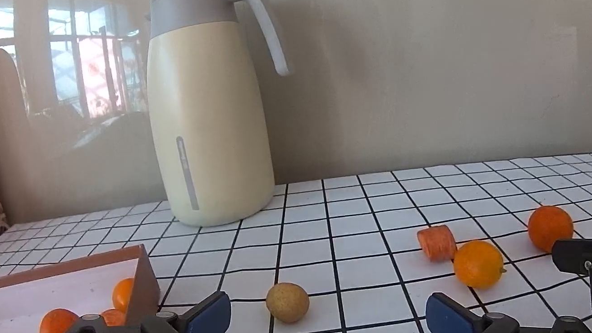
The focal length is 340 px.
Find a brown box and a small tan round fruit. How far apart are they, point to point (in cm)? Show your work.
Brown box: at (144, 278), depth ≈ 22.2 cm
Small tan round fruit: at (287, 303), depth ≈ 21.0 cm
Difference across the image ≈ 11.1 cm
Depth difference = 22.2 − 21.0 = 1.2 cm
Straight-line distance = √(difference across the image² + depth difference²) = √(11.1² + 1.2²) = 11.2 cm
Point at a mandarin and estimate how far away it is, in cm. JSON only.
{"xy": [550, 227], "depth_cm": 23.3}
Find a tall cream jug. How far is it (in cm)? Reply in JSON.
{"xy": [208, 107], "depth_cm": 31.3}
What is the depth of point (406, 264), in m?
0.267
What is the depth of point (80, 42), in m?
0.378
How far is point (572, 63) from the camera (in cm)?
43.5
